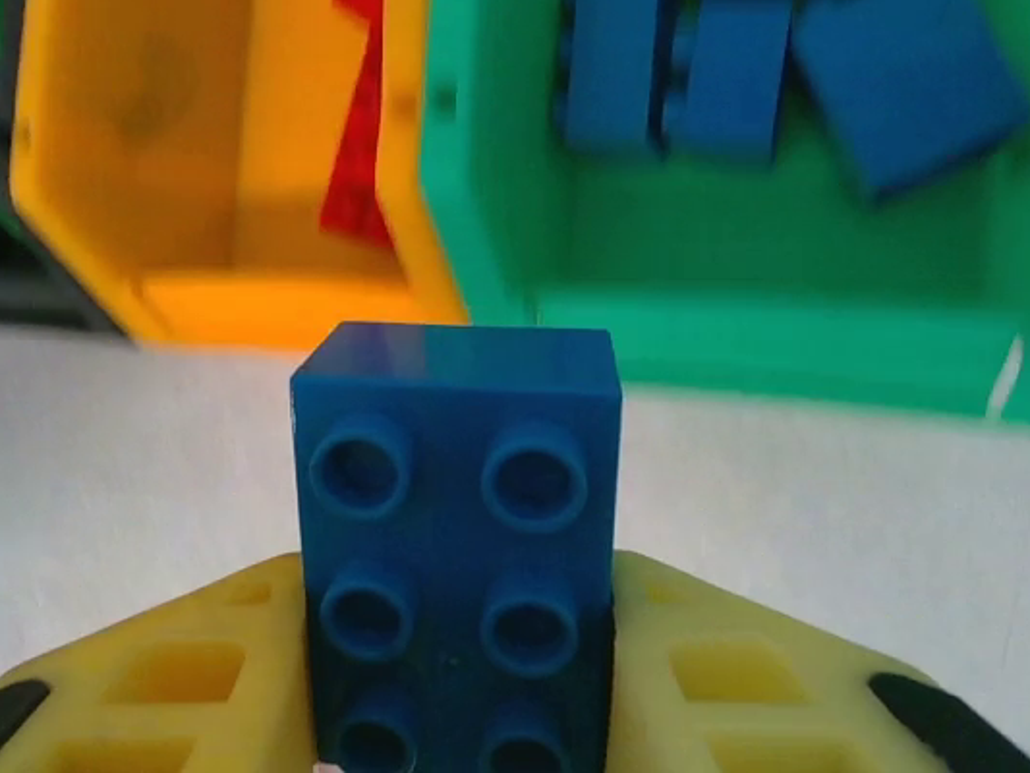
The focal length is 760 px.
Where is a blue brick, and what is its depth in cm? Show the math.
Location: (458, 449)
Opposite edges: (302, 547), (611, 547)
Size in pixels = 611 - 302 = 309 px
True size ≈ 3.1 cm
Depth = focal length · true size / size in pixels = 760 · 3.1 / 309 = 7.6 cm
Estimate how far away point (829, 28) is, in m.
0.157
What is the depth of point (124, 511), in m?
0.288
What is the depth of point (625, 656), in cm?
6.6
